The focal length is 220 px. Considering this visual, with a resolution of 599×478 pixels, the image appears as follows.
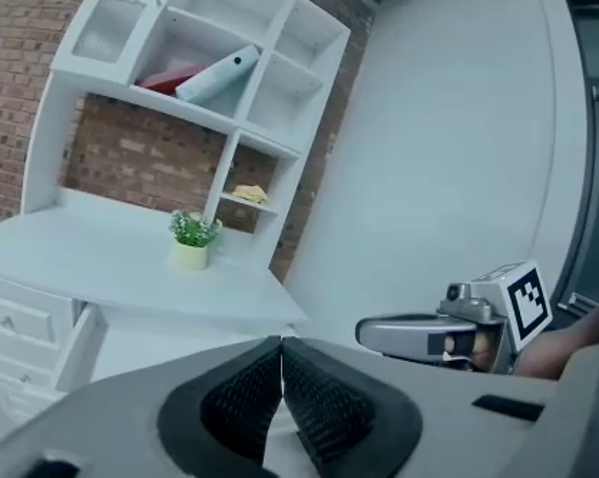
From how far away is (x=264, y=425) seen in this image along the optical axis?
0.080 metres

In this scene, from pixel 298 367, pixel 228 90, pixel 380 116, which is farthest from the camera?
pixel 380 116

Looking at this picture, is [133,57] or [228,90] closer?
[133,57]

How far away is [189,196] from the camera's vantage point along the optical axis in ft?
3.175

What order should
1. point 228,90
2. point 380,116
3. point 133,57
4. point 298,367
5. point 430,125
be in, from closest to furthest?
point 298,367, point 133,57, point 430,125, point 228,90, point 380,116

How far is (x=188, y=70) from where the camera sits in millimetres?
593

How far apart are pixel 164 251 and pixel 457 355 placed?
822mm

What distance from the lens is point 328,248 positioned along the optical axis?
1.123 metres

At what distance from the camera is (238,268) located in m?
0.812

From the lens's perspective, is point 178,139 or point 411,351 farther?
point 178,139

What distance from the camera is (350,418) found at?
0.058 meters

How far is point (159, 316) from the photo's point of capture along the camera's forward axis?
0.482 metres

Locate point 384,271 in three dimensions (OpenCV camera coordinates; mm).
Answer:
(333, 126, 821)

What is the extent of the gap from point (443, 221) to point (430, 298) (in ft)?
0.842

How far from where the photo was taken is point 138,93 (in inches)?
20.77

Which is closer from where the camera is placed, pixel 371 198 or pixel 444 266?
pixel 444 266

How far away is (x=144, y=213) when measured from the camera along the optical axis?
2.686ft

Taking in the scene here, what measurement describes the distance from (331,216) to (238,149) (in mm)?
596

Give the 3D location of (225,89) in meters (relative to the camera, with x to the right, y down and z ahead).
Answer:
(-0.313, -0.658, 0.795)

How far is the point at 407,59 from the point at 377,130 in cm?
42.8

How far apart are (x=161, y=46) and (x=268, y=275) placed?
102.6 cm

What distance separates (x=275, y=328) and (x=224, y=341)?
0.521 feet

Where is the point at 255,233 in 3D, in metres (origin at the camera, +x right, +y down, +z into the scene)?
(-0.219, -0.025, 1.070)
